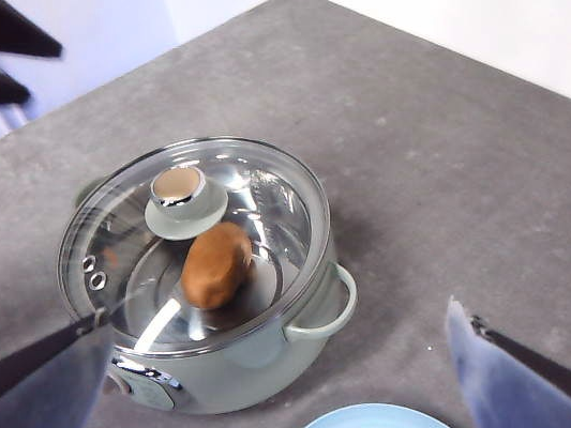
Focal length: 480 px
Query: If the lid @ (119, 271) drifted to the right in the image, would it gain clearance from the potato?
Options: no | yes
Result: no
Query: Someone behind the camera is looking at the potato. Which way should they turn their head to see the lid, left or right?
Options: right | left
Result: left
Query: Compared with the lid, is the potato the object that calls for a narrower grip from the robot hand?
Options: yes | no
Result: yes
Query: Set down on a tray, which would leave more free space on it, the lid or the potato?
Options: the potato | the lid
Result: the potato
